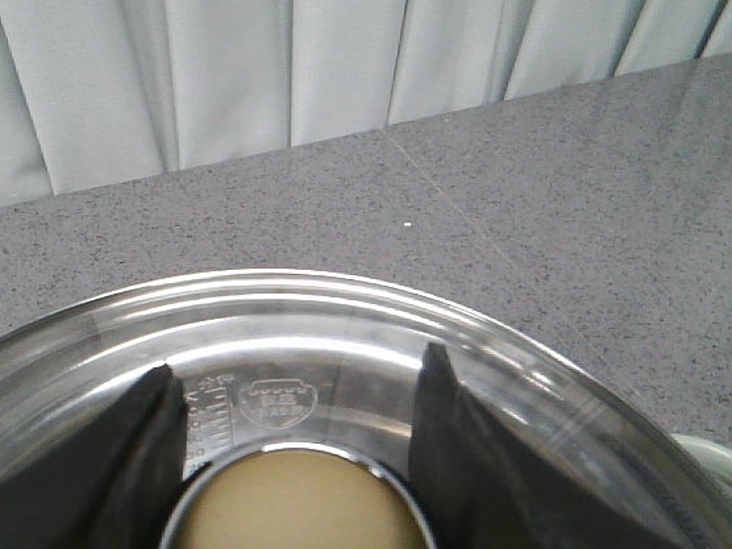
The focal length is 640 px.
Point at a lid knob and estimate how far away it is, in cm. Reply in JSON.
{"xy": [300, 541], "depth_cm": 9.3}
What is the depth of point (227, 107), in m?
0.491
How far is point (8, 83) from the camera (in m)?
0.408
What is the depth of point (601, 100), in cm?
61.5
